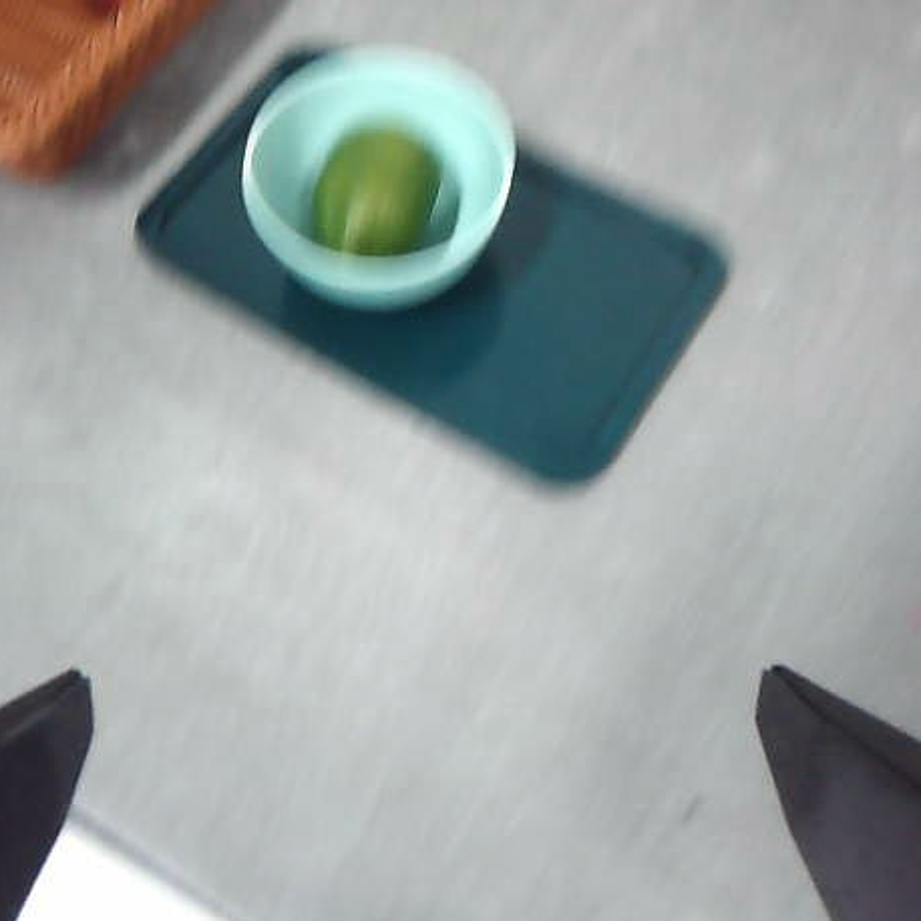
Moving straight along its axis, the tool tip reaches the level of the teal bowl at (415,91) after 36.1 cm.
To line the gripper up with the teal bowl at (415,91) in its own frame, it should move 0.4 cm to the left and 8.8 cm up.
